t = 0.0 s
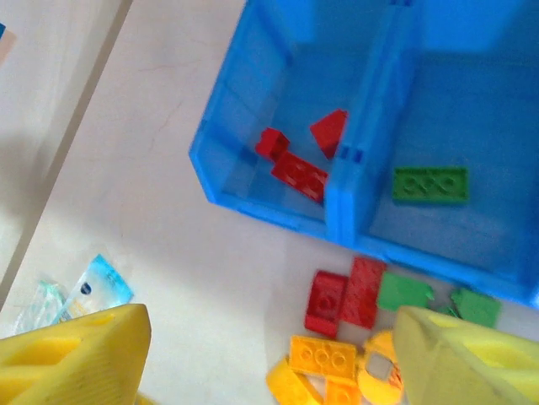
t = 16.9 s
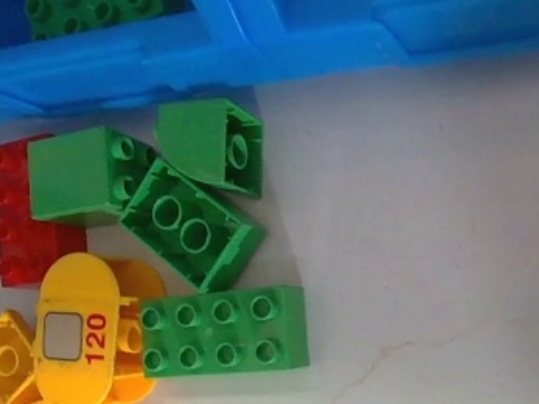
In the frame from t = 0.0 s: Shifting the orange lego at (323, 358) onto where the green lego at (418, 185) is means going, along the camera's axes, 9.0 cm to the right, 16.5 cm up and 0.1 cm back.
